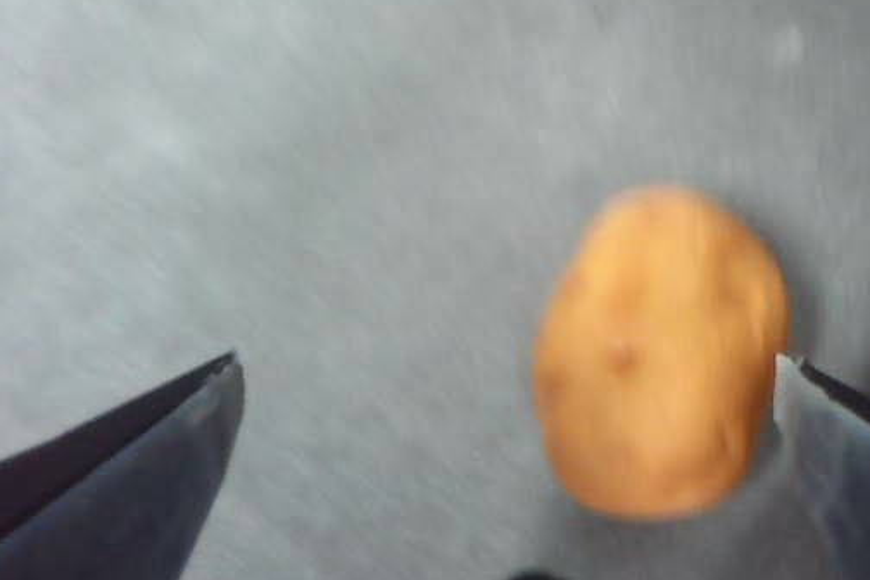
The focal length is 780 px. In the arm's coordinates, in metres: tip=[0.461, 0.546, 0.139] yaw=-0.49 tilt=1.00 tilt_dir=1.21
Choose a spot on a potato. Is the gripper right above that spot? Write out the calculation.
Potato: at (663, 349)
Spot straight below the gripper: (575, 487)
Gap right in the image: about 0.024 m
Gap up in the image: about 0.025 m
Image right, in the arm's axes = (cos(yaw), sin(yaw)) = (cos(-0.49), sin(-0.49)) = (0.882, -0.471)
Image up, in the arm's axes = (-sin(yaw), cos(yaw)) = (0.471, 0.882)
Move = gap right * image right + gap up * image up = 0.024 * (0.882, -0.471) + 0.025 * (0.471, 0.882) = (0.033, 0.011) m
Target = tip + move = (0.461, 0.546) + (0.033, 0.011) = (0.494, 0.557) m
Length of the move = sqrt(0.033^2 + 0.011^2) = 0.035 m
Lined up (within 0.02 m)? 0.035 >= 0.02, so no
